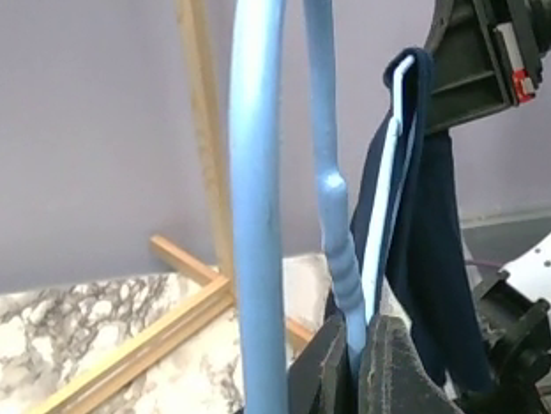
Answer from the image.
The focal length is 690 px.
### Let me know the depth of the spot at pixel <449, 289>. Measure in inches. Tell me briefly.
Roughly 17.6 inches.

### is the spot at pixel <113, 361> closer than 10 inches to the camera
no

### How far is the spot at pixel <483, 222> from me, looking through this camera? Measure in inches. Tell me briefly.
Roughly 34.5 inches.

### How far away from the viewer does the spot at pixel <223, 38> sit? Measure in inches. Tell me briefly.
Maybe 28.7 inches.

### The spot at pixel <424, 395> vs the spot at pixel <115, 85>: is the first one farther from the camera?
no

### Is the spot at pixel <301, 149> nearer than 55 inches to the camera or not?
yes

